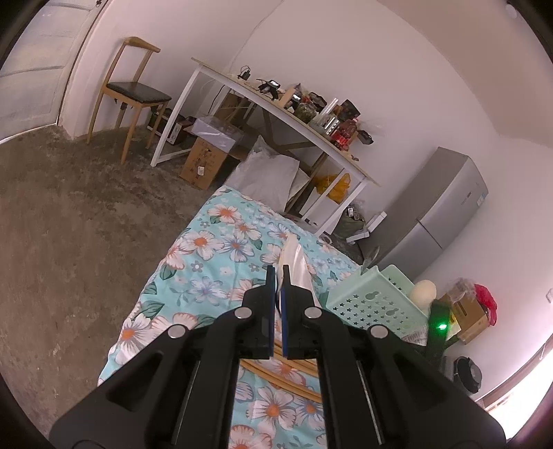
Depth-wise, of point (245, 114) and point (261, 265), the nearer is point (261, 265).
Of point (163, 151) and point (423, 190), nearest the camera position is point (163, 151).
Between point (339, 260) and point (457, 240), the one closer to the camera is point (339, 260).
